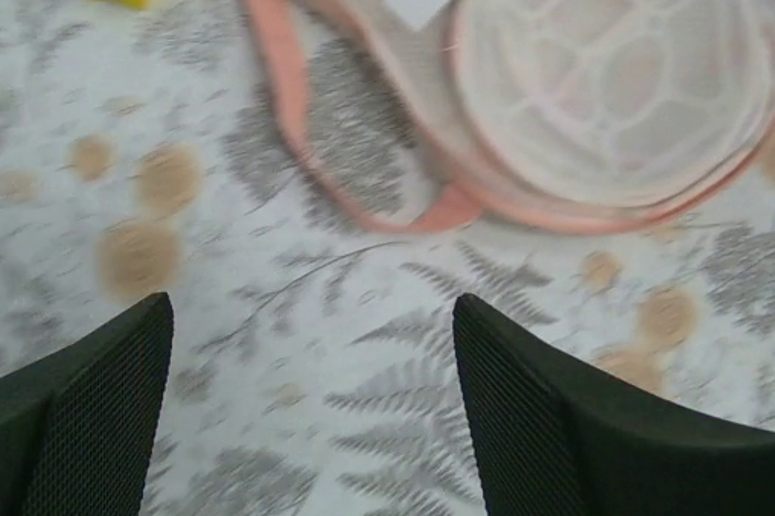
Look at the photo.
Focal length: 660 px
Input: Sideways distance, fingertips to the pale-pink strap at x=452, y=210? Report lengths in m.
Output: right 0.063 m
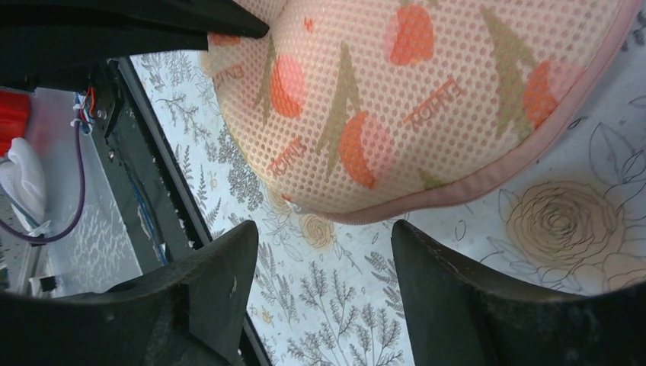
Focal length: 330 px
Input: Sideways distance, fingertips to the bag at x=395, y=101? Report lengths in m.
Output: right 0.026 m
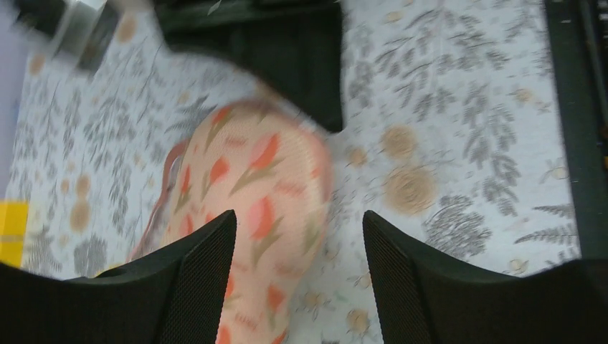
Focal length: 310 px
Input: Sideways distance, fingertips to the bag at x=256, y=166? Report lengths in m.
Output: left 0.032 m
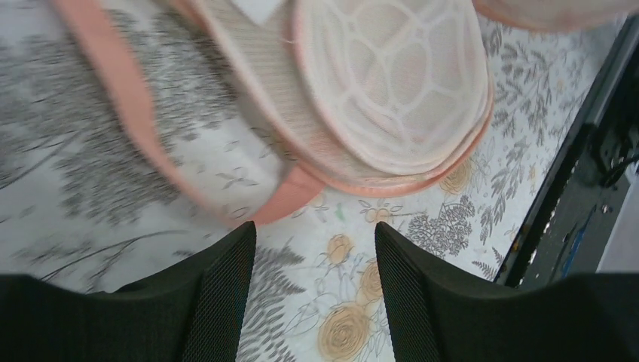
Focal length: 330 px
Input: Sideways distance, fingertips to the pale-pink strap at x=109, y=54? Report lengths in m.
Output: left 0.090 m
